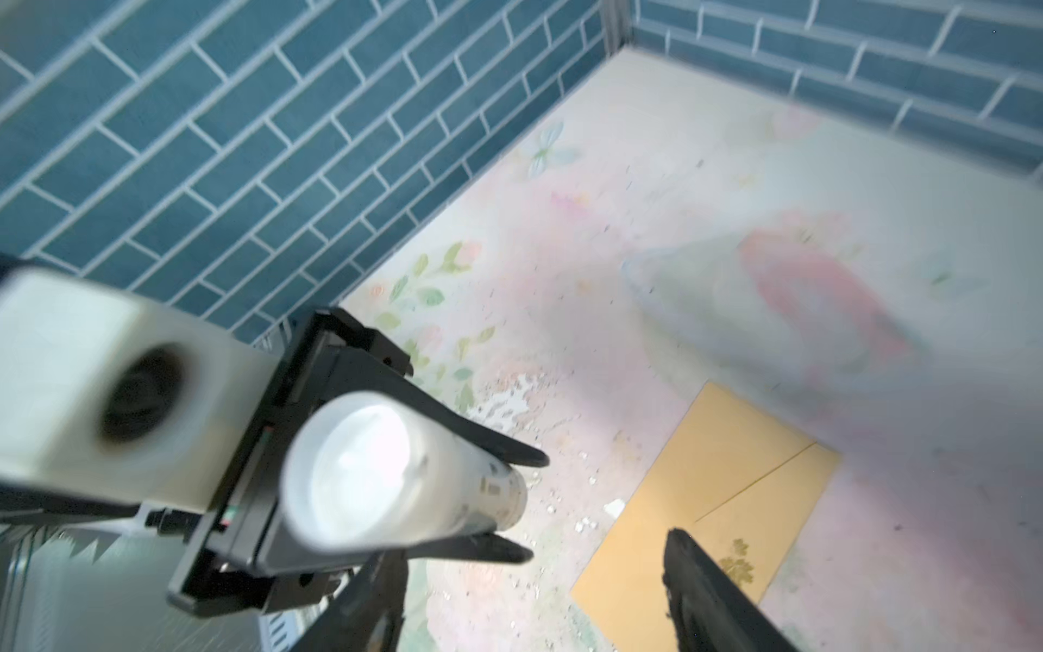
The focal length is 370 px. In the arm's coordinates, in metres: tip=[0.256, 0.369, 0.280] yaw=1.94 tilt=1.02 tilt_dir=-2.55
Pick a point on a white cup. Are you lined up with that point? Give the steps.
White cup: at (395, 469)
Spot straight below the gripper: (631, 560)
Offset right in the image ≈ -0.011 m
Offset up in the image ≈ 0.013 m
Image right, in the arm's axes = (cos(yaw), sin(yaw)) = (cos(1.94), sin(1.94)) = (-0.361, 0.933)
Image up, in the arm's axes = (-sin(yaw), cos(yaw)) = (-0.933, -0.361)
Move = offset right * image right + offset up * image up = -0.011 * (-0.361, 0.933) + 0.013 * (-0.933, -0.361) = (-0.008, -0.015) m
Target = tip + move = (0.256, 0.369) + (-0.008, -0.015) = (0.248, 0.354) m
Length of the move = sqrt((-0.008)^2 + (-0.015)^2) = 0.017 m
Lined up (within 0.02 m)? 0.017 < 0.02, so yes
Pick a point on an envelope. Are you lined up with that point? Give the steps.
Envelope: at (723, 480)
Spot straight below the gripper: (631, 560)
Offset right in the image ≈ 0.085 m
Offset up in the image ≈ 0.056 m
Image right, in the arm's axes = (cos(yaw), sin(yaw)) = (cos(1.94), sin(1.94)) = (-0.361, 0.933)
Image up, in the arm's axes = (-sin(yaw), cos(yaw)) = (-0.933, -0.361)
Move = offset right * image right + offset up * image up = 0.085 * (-0.361, 0.933) + 0.056 * (-0.933, -0.361) = (-0.083, 0.059) m
Target = tip + move = (0.256, 0.369) + (-0.083, 0.059) = (0.173, 0.428) m
Length of the move = sqrt((-0.083)^2 + 0.059^2) = 0.102 m
Lined up (within 0.02 m)? 0.102 >= 0.02, so no
